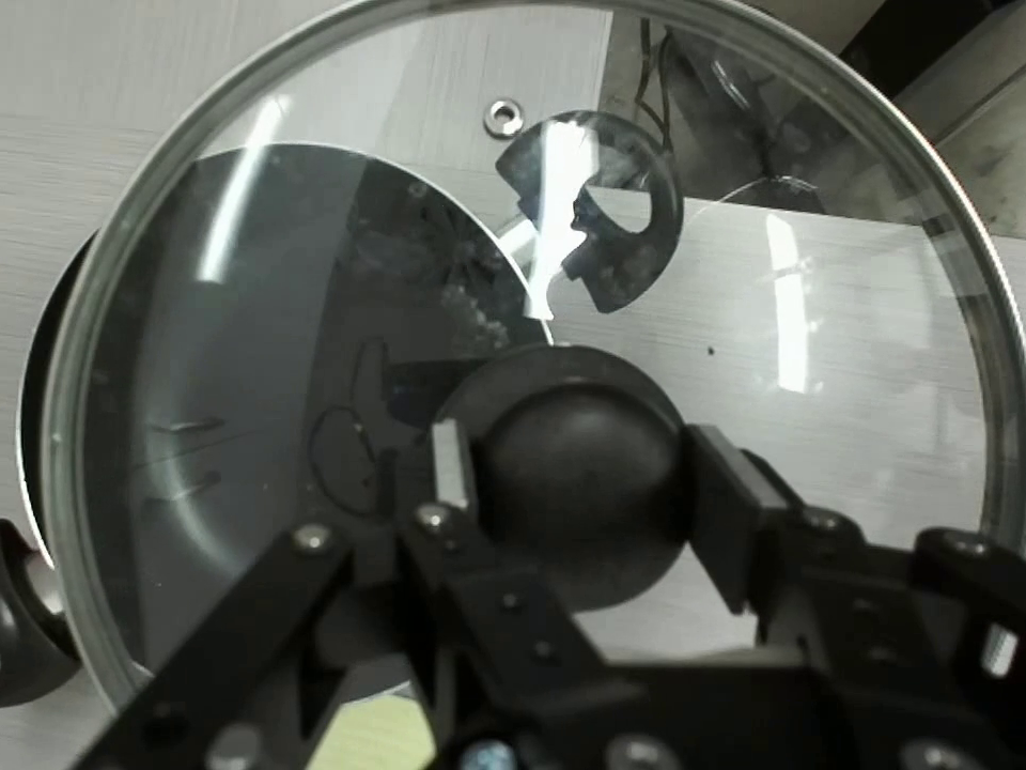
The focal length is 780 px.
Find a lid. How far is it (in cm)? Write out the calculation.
Pixel: (600, 226)
Opposite edges: (50, 385), (980, 226)
Span in pixels = √((980 - 50)² + (385 - 226)²) = 943 px
Physical span ≈ 24.6 cm
Depth = focal length · physical span / span in pixels = 780 · 24.6 / 943 = 20.3 cm
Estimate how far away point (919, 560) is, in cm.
12.0
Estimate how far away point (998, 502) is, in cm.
20.8
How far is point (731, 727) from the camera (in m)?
0.087
